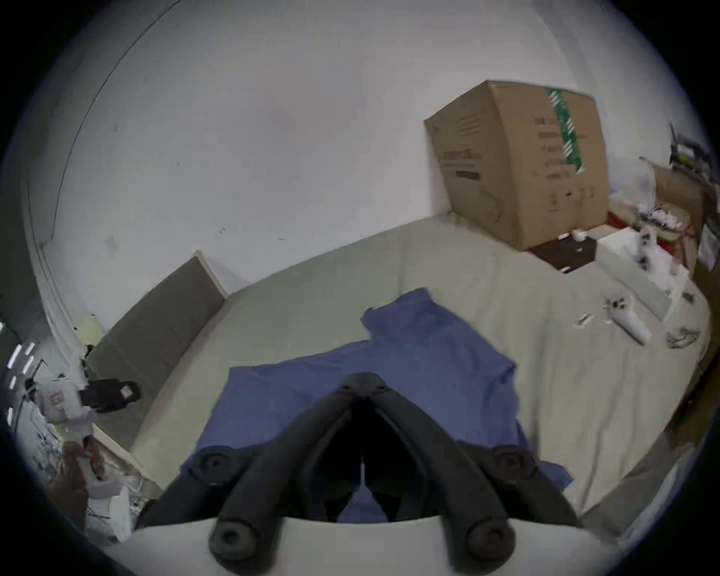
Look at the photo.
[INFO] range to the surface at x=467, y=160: 63.0 cm
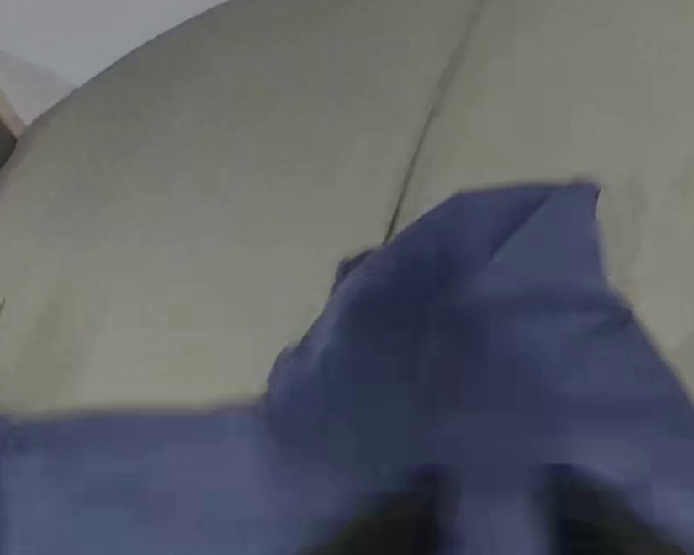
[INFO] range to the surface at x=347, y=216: 30.1 cm
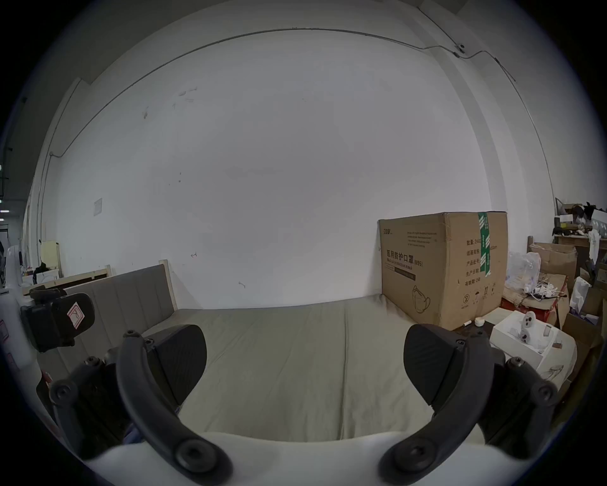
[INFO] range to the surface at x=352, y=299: 111.1 cm
